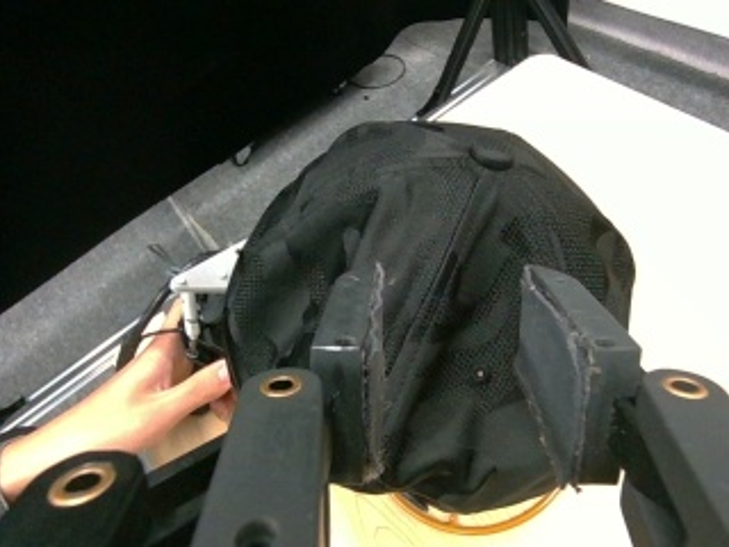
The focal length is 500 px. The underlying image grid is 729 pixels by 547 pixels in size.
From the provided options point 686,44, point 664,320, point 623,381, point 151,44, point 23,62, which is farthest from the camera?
point 686,44

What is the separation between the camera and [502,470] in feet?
0.551

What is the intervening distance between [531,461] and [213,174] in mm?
1592

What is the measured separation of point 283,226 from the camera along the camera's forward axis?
0.187 meters

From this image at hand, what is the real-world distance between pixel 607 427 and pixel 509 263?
97mm

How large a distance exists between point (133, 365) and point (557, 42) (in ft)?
4.552

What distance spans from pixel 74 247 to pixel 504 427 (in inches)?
57.11

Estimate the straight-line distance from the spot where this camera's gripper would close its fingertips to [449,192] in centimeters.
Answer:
6.0

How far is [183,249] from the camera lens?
4.778 ft

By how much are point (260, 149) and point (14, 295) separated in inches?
30.46

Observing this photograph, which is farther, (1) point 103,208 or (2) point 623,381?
(1) point 103,208

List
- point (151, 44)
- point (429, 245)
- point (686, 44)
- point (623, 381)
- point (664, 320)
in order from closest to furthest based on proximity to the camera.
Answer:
point (623, 381) < point (429, 245) < point (664, 320) < point (151, 44) < point (686, 44)

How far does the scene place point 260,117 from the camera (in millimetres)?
1490

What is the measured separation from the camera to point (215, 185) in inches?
62.22

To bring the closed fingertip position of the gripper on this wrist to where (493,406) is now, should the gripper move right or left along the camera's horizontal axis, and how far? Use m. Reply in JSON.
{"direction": "right", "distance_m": 0.026}

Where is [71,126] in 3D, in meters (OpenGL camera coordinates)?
(-0.661, 0.334, -1.182)

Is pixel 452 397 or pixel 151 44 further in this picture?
pixel 151 44

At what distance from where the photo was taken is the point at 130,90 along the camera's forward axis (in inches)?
47.86

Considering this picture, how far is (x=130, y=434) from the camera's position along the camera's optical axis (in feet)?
1.148

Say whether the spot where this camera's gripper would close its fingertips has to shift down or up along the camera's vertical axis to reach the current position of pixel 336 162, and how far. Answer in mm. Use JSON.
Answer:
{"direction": "up", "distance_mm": 49}

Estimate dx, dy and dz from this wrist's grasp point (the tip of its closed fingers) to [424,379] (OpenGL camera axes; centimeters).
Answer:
(0.1, -2.8, -5.0)

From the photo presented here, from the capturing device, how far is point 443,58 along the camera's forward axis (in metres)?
1.649

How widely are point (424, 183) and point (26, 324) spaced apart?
1.624m

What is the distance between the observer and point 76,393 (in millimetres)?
1292

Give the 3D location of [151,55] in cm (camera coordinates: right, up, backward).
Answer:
(-49.3, 50.8, -119.7)

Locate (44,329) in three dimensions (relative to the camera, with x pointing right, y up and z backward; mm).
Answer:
(-875, -154, -1438)

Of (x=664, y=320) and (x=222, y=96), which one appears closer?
(x=664, y=320)
